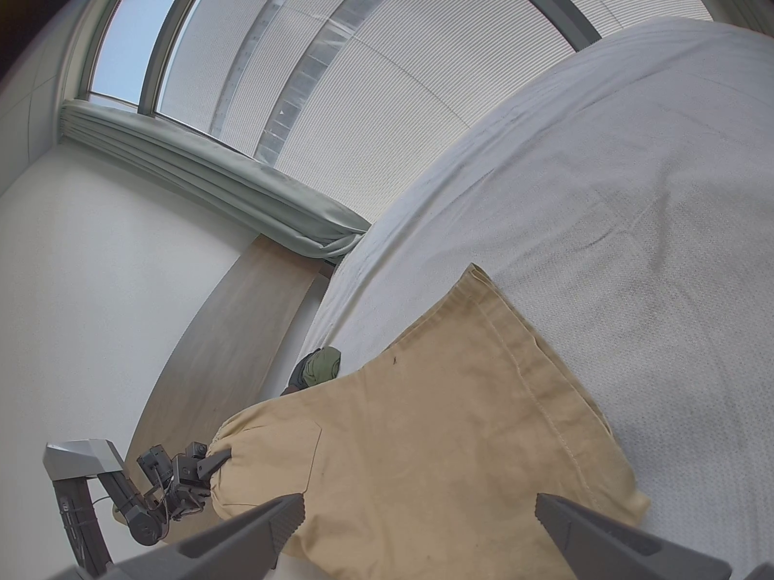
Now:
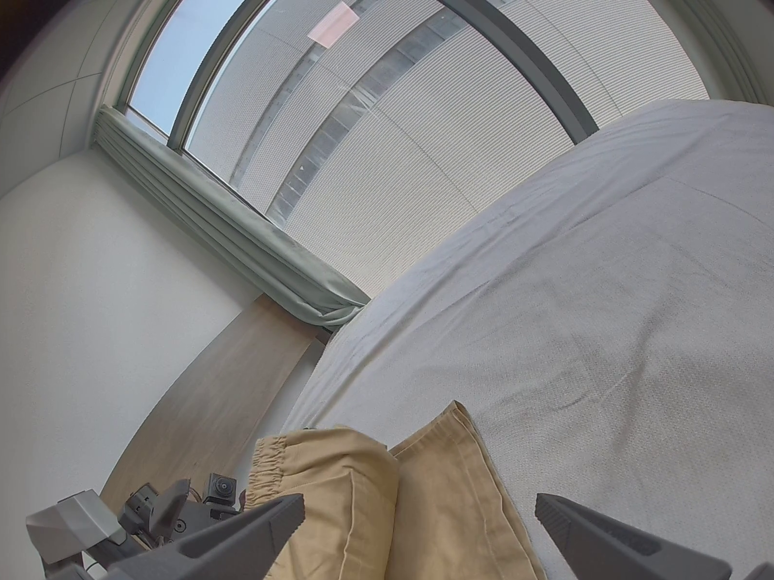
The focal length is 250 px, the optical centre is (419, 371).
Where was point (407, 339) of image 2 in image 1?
[414, 239]
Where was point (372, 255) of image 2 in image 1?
[369, 178]
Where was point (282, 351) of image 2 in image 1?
[287, 288]
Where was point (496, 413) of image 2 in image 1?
[518, 267]
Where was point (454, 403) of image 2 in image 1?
[472, 265]
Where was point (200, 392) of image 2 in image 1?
[210, 339]
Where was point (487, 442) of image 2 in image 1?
[511, 295]
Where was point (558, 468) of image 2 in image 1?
[594, 297]
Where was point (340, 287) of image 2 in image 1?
[339, 215]
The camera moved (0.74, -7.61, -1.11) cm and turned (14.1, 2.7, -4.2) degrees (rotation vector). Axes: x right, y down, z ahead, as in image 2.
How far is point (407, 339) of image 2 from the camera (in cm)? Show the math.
In image 1: (414, 239)
Lens distortion: too large to triangulate
Depth ≈ 53.5 cm
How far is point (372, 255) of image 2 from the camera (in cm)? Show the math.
In image 1: (369, 178)
Lens distortion: too large to triangulate
Depth ≈ 121.9 cm
